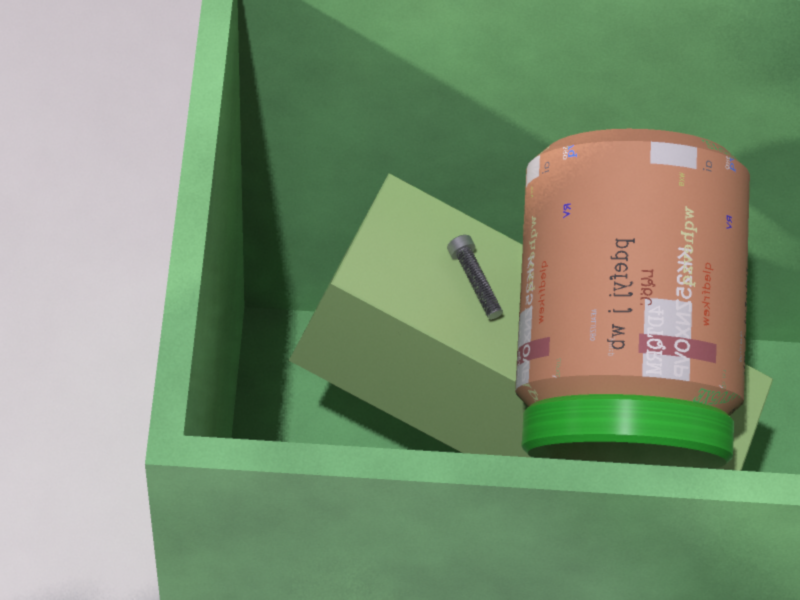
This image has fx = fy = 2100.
Which is the closer of the two, the bolt at pixel [474, 274] or pixel [779, 503]?

Pixel [779, 503]

Quick one: depth of the jar at pixel [633, 299]? (in millimetres)

653 millimeters

i need the depth for pixel [218, 299]
(in millimetres)

718 millimeters

What is the depth value of pixel [501, 383]? (in millimetres)

720 millimeters

I'd like the distance from the camera to pixel [94, 288]. (in millimetres)

888 millimeters

Estimate depth: pixel [610, 200]. (in millimetres)

662 millimeters

how far the bolt at pixel [474, 274] from the jar at pixel [633, 299]
(in millimetres)

85 millimeters

Give the depth of pixel [637, 220] relative to the camera. (in millimetres)

659 millimeters

